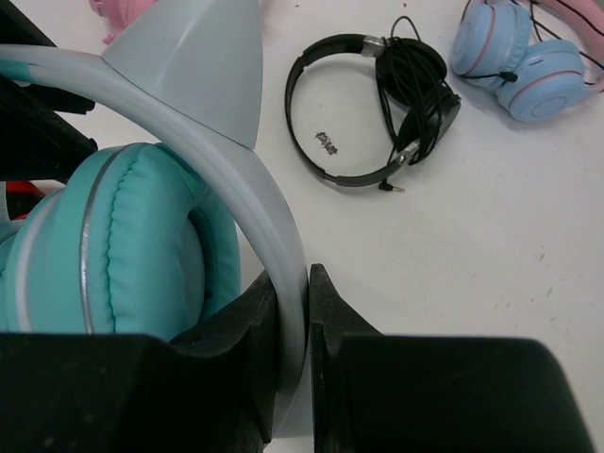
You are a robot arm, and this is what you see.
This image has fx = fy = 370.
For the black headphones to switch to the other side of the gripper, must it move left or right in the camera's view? Left.
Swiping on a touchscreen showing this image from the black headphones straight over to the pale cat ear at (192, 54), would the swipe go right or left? Left.
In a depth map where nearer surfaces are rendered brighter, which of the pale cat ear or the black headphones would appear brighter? The pale cat ear.
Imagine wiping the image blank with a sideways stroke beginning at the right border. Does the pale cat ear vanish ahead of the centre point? No.
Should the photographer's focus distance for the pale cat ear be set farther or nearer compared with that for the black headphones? Nearer.
